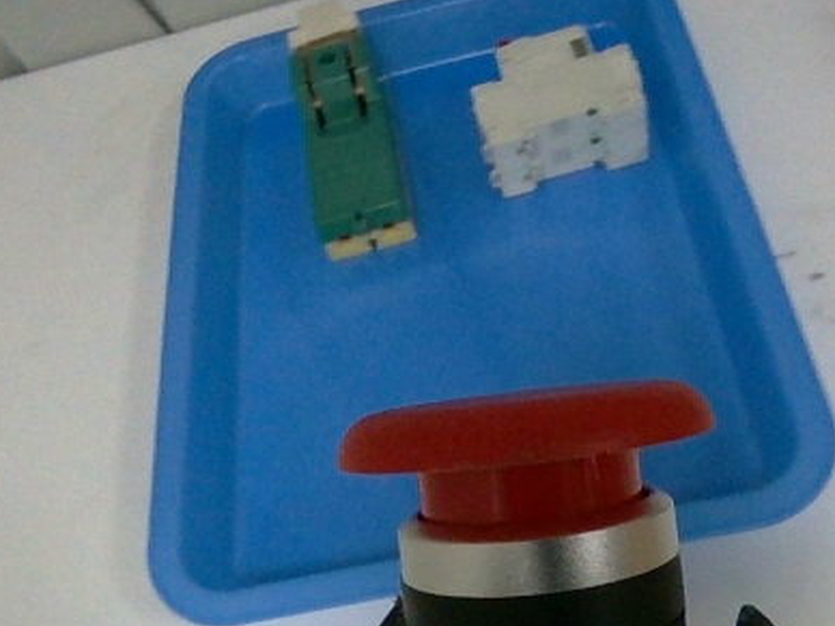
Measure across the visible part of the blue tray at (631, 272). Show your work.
Physical size ≈ 26.9 cm
Edge pixels: (164, 335), (759, 225)
Apparent size = √((759 - 164)² + (335 - 225)²) = 605 px
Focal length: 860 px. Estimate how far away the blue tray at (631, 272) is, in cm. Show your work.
Depth = focal length × physical size / apparent size = 860 × 26.9 / 605 = 38.2 cm
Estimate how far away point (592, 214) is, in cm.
41.2
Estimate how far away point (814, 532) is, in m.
0.32
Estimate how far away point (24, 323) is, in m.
0.45
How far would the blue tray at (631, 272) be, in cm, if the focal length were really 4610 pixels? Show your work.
Depth = focal length × physical size / apparent size = 4610 × 26.9 / 605 = 205.0 cm
